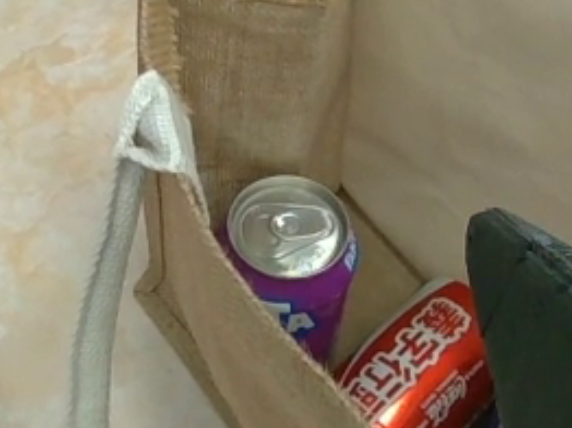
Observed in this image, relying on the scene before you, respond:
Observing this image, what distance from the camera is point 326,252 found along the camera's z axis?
0.377m

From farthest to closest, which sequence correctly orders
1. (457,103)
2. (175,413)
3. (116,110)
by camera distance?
1. (116,110)
2. (175,413)
3. (457,103)

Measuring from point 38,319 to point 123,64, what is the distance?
20.3 centimetres

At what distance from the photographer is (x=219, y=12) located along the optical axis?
11.84 inches

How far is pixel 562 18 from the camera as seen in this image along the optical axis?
32.3 centimetres

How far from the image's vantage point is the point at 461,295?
16.62 inches

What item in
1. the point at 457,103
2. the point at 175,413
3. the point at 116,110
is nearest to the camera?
the point at 457,103

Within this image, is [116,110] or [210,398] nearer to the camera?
[210,398]

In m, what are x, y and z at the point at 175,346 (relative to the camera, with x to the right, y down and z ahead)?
(-0.060, 0.071, 0.468)

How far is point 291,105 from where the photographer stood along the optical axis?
353 millimetres

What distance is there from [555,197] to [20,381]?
28.5 cm

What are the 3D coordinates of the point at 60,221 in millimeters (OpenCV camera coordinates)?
(-137, 5, 512)

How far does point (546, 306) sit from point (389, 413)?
27.9 centimetres

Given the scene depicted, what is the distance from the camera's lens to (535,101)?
36.3cm

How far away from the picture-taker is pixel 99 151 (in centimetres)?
54.6

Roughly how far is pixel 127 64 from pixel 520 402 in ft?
1.649

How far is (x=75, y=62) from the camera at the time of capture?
1.940ft

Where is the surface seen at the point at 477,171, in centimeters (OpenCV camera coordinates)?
(9.1, -2.1, 42.0)

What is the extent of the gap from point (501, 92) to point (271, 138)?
100mm

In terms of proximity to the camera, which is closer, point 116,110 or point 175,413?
point 175,413

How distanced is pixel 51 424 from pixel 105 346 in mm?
198

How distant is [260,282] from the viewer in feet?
1.208
